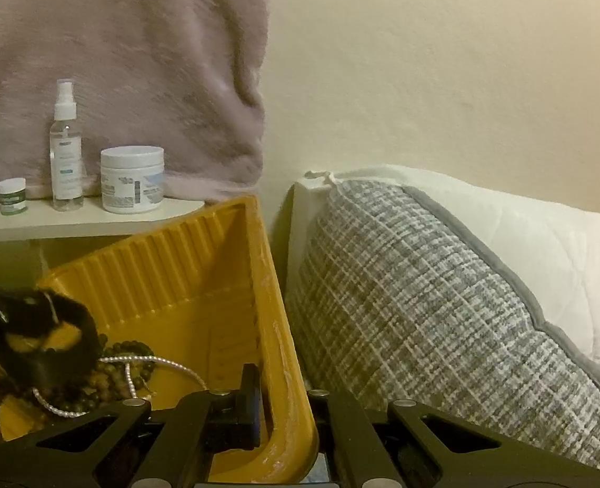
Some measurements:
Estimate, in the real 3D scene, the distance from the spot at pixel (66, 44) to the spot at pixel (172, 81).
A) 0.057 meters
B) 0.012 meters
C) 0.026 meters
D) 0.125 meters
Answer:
D) 0.125 meters
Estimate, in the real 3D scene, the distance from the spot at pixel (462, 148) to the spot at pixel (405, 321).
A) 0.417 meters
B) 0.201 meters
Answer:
A) 0.417 meters
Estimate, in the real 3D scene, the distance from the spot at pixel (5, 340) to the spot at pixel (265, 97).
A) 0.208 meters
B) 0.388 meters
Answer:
B) 0.388 meters
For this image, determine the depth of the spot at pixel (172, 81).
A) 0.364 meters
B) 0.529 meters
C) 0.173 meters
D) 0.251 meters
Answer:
A) 0.364 meters
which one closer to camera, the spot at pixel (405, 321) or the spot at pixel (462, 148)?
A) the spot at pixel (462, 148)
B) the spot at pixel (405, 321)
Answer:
B) the spot at pixel (405, 321)
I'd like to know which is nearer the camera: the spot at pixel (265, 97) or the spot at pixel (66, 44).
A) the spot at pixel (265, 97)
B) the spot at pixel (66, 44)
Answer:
B) the spot at pixel (66, 44)
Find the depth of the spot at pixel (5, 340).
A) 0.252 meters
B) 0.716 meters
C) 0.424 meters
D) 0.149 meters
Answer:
D) 0.149 meters
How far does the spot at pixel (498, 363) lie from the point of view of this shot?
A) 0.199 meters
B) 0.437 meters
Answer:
A) 0.199 meters
